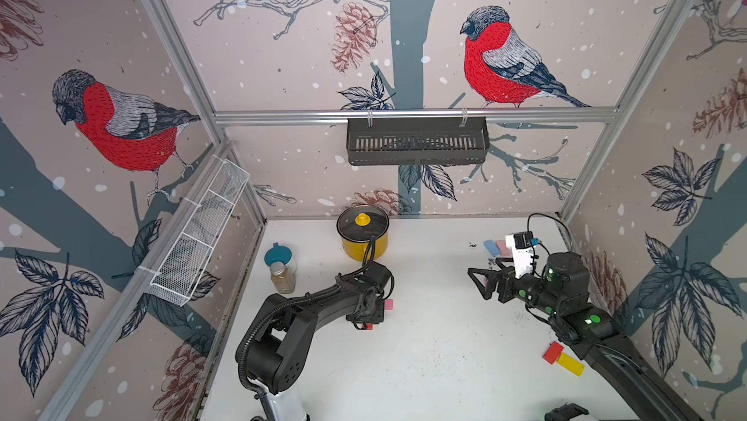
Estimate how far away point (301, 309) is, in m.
0.52
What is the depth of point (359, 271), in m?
0.79
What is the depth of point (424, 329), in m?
0.94
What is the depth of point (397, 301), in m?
1.00
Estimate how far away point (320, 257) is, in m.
1.10
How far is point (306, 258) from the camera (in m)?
1.11
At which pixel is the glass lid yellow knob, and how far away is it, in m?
(358, 223), 1.035 m
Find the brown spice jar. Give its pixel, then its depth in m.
(283, 275), 0.964 m
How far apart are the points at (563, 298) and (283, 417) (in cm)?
54.8
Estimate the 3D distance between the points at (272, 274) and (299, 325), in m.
0.52
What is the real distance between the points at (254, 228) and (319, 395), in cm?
72.8
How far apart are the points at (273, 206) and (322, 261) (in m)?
0.33
